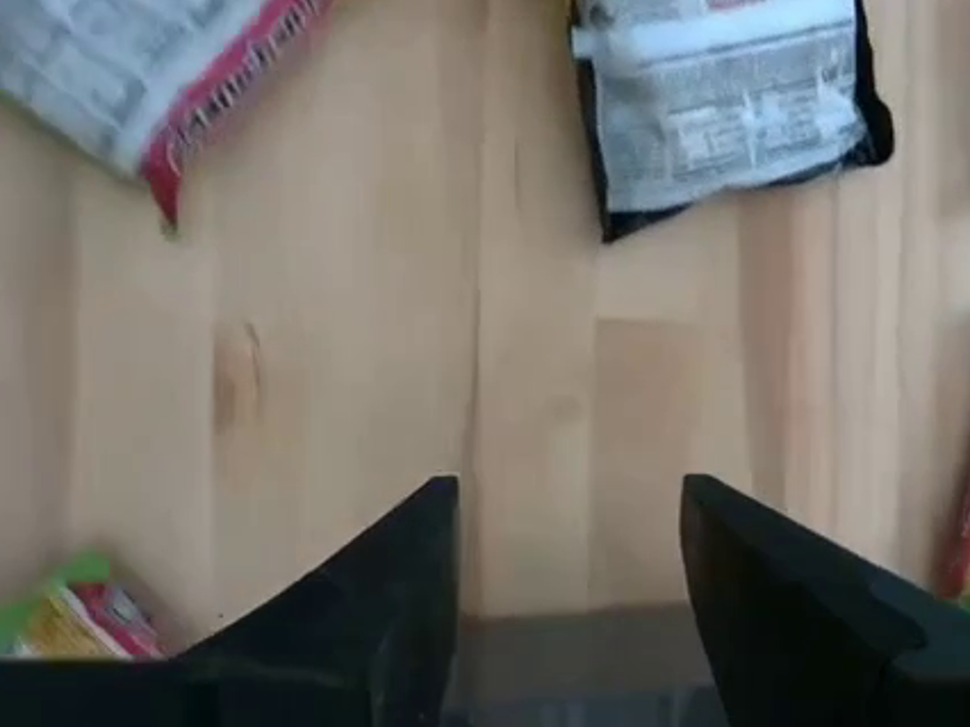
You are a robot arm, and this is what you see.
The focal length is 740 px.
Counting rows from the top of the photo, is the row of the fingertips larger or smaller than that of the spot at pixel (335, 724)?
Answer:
Smaller
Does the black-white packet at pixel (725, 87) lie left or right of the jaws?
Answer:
Right
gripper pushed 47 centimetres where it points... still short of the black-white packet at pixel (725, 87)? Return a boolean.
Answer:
False
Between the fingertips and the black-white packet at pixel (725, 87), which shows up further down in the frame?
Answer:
The fingertips
